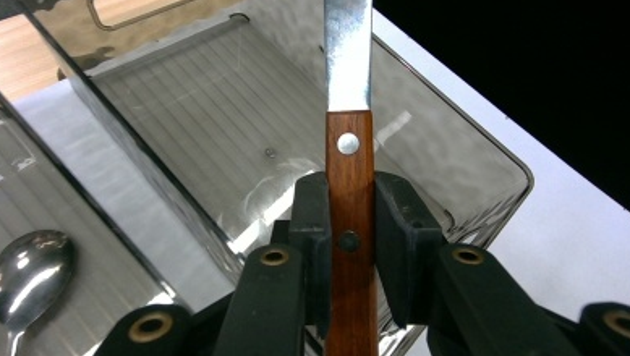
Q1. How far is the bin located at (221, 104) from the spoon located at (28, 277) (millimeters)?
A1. 157 mm

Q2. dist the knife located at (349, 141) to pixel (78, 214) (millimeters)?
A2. 196 mm

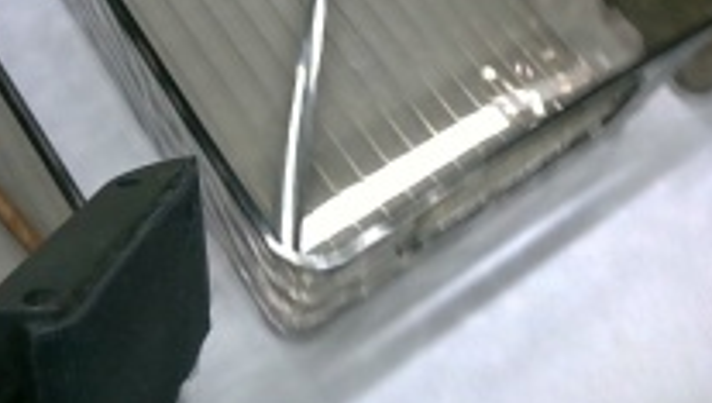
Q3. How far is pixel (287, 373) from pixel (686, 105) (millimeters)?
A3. 178 mm

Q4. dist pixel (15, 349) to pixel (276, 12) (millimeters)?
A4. 216 mm

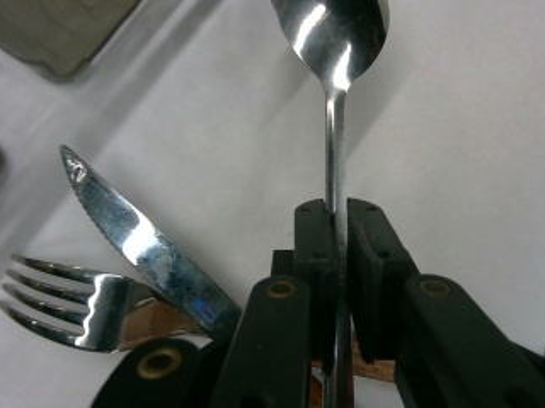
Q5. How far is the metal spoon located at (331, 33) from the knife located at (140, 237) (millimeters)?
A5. 85 mm

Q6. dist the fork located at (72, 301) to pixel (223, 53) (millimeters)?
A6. 102 mm

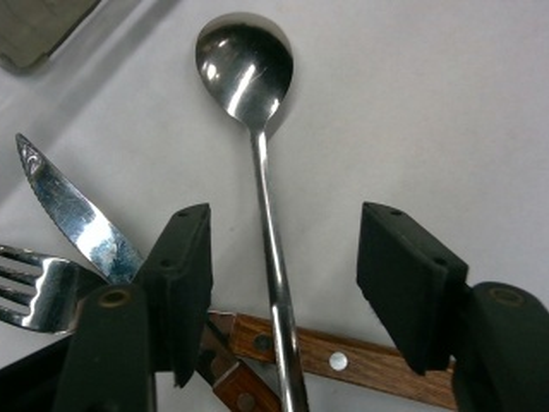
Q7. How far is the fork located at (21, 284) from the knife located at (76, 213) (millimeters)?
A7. 28 mm

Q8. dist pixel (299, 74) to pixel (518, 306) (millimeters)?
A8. 114 mm

